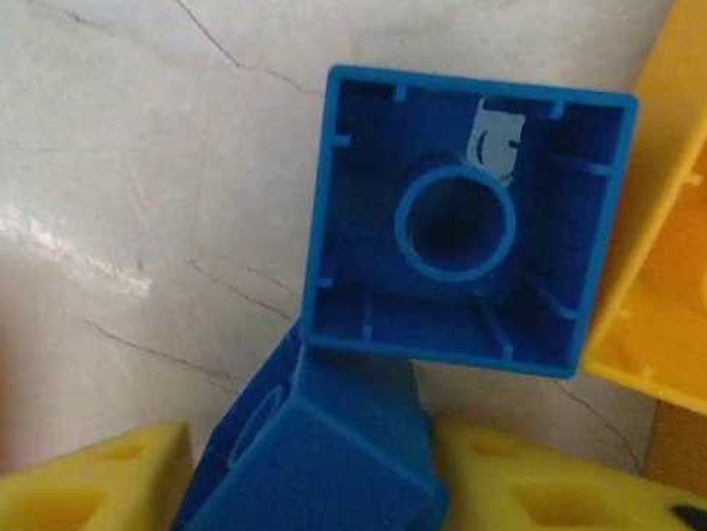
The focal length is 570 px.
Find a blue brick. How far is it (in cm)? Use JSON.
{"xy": [464, 209], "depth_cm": 7.5}
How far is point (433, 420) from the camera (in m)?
0.087
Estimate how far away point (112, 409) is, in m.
0.099
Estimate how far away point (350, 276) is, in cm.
8.0
